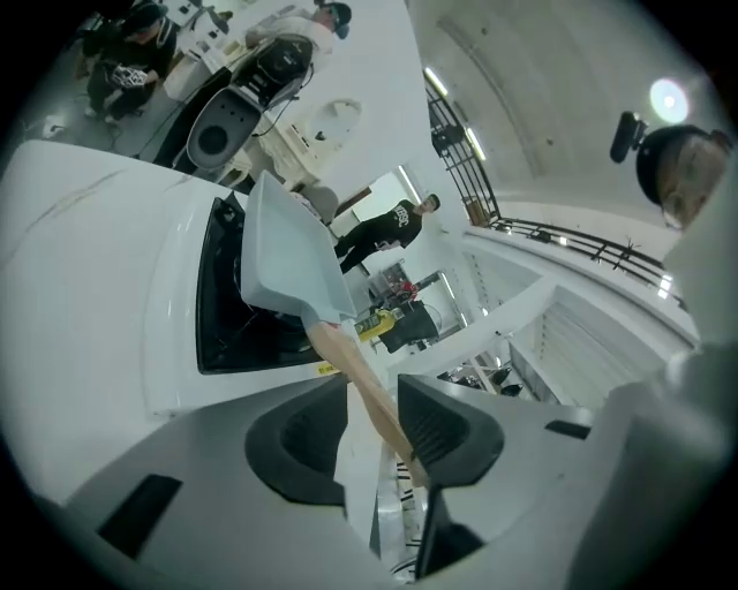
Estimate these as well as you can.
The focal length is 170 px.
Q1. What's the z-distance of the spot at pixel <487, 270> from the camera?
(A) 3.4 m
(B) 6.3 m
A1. A

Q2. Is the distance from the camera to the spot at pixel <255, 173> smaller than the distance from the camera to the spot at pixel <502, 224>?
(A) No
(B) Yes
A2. B

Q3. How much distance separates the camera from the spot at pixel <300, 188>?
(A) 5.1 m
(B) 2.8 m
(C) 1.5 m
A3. C

